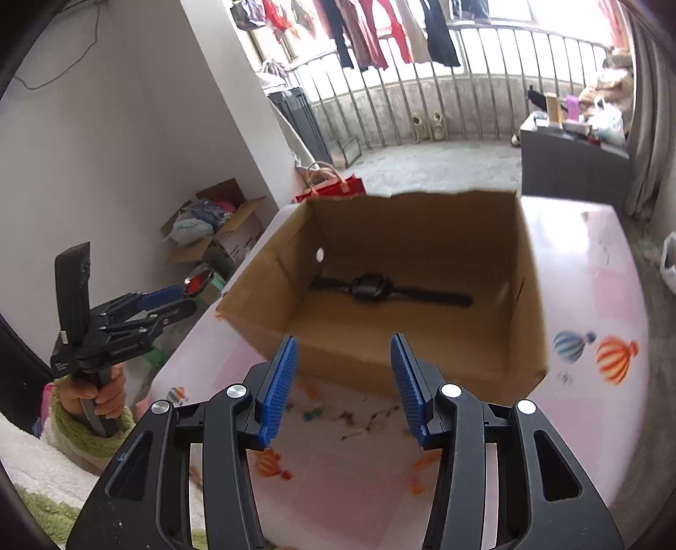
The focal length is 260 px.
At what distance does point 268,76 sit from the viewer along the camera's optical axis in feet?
5.00

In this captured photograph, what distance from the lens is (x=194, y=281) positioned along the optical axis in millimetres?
1089

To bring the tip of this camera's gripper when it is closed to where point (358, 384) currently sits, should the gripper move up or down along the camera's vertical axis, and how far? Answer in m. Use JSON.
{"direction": "down", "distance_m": 0.073}

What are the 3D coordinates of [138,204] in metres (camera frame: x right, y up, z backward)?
(-1.110, 0.397, -1.025)

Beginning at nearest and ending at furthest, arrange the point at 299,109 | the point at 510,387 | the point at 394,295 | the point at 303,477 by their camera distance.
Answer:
1. the point at 510,387
2. the point at 303,477
3. the point at 394,295
4. the point at 299,109

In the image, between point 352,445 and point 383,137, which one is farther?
point 383,137

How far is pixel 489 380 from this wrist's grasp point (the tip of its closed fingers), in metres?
0.10

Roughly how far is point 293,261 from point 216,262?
3.270ft

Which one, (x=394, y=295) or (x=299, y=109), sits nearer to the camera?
(x=394, y=295)

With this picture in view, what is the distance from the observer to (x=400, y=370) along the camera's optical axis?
96 mm

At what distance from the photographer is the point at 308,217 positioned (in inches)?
15.12

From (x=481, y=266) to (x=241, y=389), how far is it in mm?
347

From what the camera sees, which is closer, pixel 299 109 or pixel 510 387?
pixel 510 387

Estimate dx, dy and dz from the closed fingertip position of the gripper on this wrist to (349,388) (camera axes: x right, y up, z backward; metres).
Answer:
(0.004, -0.090, -0.152)

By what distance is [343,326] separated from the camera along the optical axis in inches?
13.59

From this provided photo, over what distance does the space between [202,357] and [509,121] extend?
93.89 inches

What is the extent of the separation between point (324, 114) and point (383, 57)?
1021 mm

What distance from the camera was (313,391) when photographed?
0.30 metres

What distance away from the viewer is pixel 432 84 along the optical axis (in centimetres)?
154.7

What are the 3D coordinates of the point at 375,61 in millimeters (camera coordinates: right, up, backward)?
(178, 1283, -1139)

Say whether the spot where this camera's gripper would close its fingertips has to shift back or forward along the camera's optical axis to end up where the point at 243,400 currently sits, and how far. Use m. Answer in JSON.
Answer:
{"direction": "back", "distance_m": 0.059}

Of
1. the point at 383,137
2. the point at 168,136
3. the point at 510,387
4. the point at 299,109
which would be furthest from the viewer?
the point at 383,137

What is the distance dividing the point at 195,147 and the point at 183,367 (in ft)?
3.74

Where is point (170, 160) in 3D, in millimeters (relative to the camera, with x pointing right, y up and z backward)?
(-1007, 678, -1131)

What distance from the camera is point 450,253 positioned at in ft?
1.13

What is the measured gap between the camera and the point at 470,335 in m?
0.28

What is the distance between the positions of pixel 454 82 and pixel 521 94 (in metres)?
0.56
